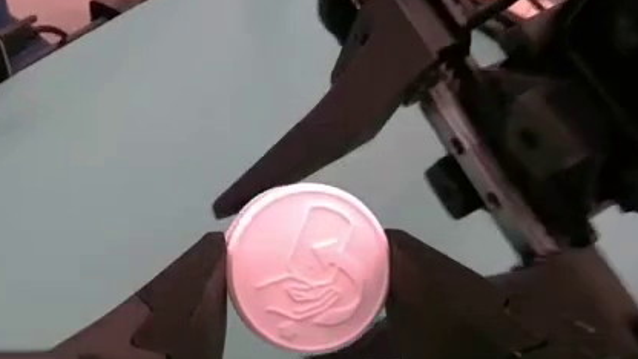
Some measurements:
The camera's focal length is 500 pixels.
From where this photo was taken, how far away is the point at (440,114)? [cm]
The image puts the point at (440,114) at a depth of 17.2 cm.
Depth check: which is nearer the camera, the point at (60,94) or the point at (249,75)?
Of the two, the point at (60,94) and the point at (249,75), the one nearest the camera is the point at (60,94).
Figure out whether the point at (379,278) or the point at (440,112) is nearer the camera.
In the comparison between the point at (440,112) and the point at (379,278), the closer to the camera is the point at (379,278).
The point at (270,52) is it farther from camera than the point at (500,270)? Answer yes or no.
Yes.
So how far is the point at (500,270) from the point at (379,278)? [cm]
distance from the point at (500,270) to the point at (379,278) is roughly 33.5 cm
